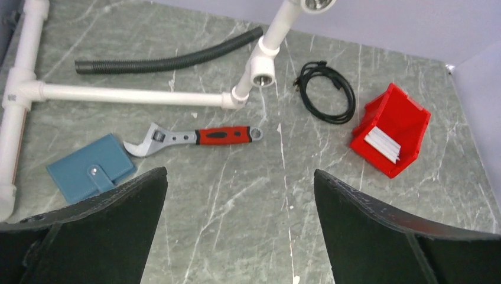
In the direction the gripper is pointing, how far off is the blue stitched card holder seen at (87, 173)?
[A] 26.2 centimetres [B] 13.0 centimetres [C] 18.5 centimetres
[B]
What's the distance from the claw tips to the wrench seen at (232, 135)?
[A] 20.6 centimetres [B] 34.3 centimetres
[B]
Looking at the image, does the blue stitched card holder seen at (87, 173) sit to the right of the end effector?
[A] No [B] Yes
[A]
